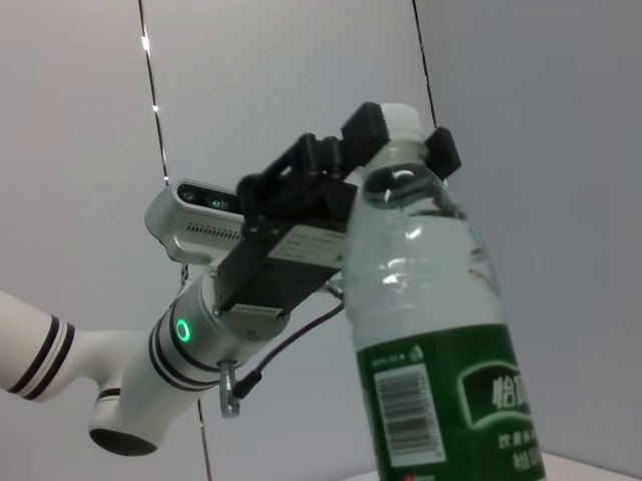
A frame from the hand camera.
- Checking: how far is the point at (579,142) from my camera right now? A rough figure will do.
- Approx. 66cm.
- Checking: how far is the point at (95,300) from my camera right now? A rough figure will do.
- Approx. 75cm.
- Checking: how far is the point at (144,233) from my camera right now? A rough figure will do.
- Approx. 78cm.
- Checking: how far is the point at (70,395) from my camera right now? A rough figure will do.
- Approx. 73cm.
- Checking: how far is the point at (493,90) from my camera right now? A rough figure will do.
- Approx. 78cm.
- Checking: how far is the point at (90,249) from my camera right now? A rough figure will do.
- Approx. 75cm.
